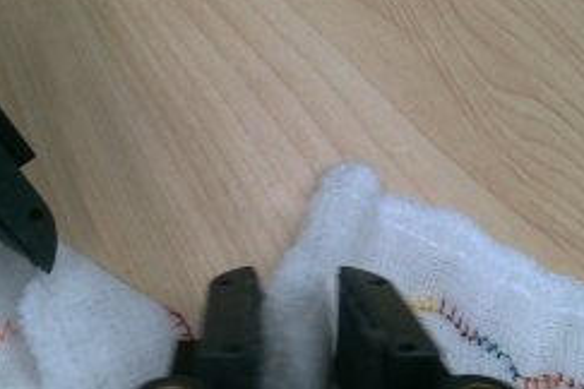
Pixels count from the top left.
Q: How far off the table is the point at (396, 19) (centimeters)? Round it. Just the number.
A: 0
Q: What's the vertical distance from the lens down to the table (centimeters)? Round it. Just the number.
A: 12
